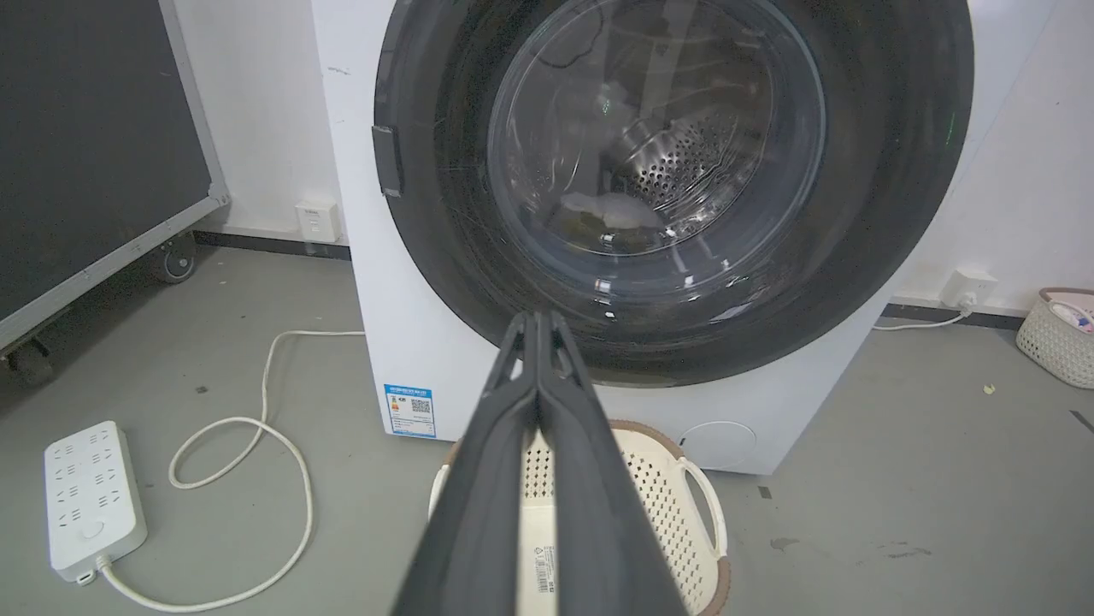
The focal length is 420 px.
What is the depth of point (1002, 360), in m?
0.957
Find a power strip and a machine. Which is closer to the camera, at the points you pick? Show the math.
Power strip: pixel (92, 503), depth ≈ 52.1 cm
Machine: pixel (659, 168), depth ≈ 42.9 cm
Comparison: 42.9 < 52.1
Closer: machine
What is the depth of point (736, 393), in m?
0.543
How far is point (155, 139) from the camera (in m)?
0.816
